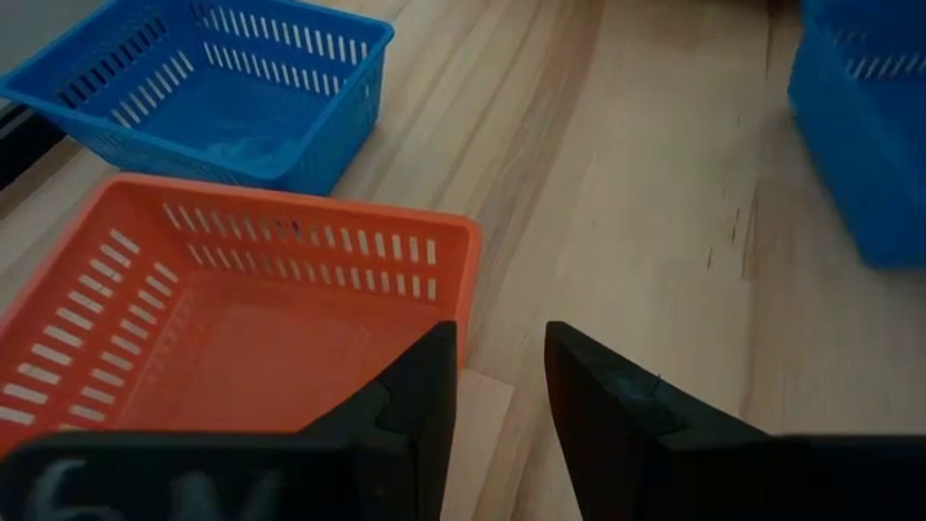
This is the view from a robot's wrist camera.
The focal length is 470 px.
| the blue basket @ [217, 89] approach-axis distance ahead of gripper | 8.5 inches |
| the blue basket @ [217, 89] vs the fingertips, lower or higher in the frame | Higher |
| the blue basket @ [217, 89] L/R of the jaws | Left |
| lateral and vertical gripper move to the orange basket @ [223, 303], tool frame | 4.9 inches left and 1.4 inches down |
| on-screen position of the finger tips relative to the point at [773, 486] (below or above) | Above |
